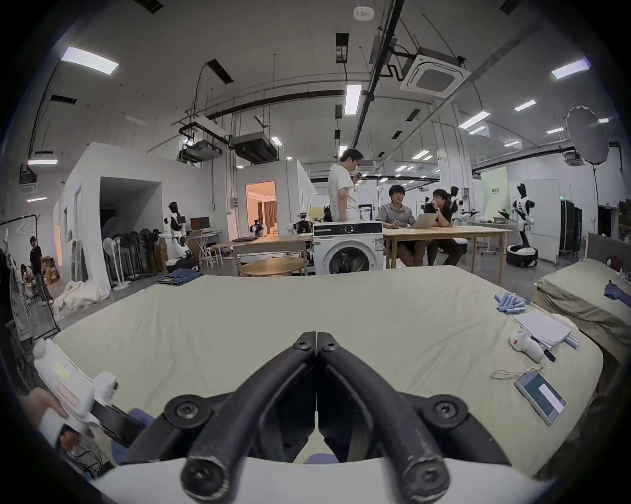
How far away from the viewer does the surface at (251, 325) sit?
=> 55.7 centimeters.
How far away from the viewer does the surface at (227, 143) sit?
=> 491.3 centimeters.
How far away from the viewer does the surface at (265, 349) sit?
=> 43.3 centimeters.
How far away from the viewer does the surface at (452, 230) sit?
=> 157.7 centimeters.
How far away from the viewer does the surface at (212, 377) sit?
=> 31.7 centimeters.
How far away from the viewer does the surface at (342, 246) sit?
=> 151.6 centimeters.
